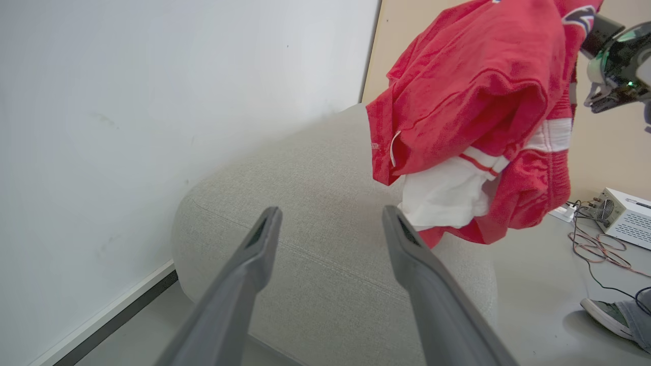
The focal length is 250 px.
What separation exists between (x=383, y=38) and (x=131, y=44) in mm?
1096

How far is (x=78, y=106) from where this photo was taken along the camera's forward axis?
34.8 centimetres

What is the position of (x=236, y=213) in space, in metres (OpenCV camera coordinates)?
(-0.147, 0.032, 0.406)

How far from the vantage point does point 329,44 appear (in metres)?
0.961

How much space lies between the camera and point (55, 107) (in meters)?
0.322

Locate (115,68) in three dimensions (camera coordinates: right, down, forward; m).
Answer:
(-0.333, -0.200, 0.375)

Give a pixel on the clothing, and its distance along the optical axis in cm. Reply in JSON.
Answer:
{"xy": [473, 96], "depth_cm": 16.6}

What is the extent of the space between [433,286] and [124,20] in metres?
0.541

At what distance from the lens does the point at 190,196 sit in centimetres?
44.4

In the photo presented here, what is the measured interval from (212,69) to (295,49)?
0.337m

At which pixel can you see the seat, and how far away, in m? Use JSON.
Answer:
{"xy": [315, 193], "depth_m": 0.444}

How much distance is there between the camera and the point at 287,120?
2.900 ft

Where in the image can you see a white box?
[627,218]

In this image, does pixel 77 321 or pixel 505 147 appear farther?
pixel 77 321

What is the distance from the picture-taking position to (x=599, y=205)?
3.901 ft

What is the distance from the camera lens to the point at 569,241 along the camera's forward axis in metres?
1.041

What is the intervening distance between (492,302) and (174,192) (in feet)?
2.092

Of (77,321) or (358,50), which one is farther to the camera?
(358,50)

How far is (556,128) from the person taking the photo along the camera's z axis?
0.179m

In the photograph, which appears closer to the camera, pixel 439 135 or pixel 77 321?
pixel 439 135
